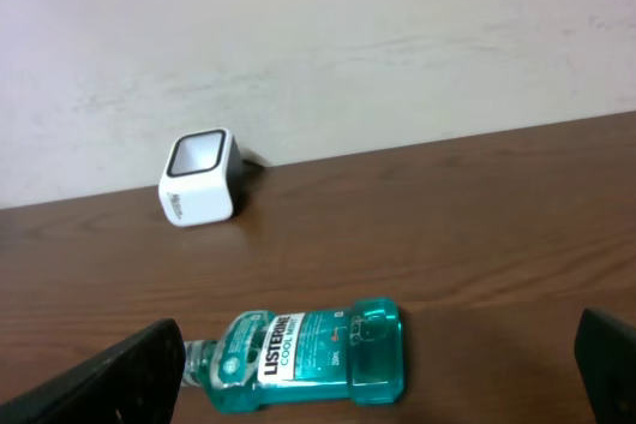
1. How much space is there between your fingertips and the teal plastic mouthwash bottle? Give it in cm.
17.0
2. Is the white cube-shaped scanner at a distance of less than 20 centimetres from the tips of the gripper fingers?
no
